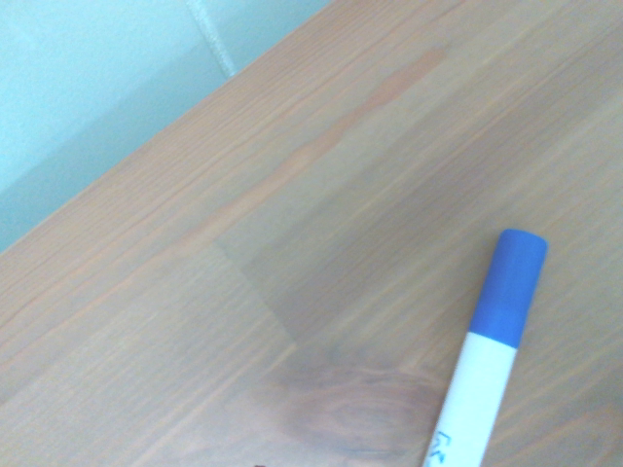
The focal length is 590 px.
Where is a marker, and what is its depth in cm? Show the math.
Location: (463, 428)
Edge pixels: (463, 345), (512, 362)
Apparent span = √((512 − 463)² + (362 − 345)²) = 52 px
Real span ≈ 1.6 cm
Distance from the camera = focal length × real span / apparent span = 590 × 1.6 / 52 = 18.2 cm
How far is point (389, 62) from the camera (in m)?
0.23
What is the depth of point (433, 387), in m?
0.21
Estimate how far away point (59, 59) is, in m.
0.26
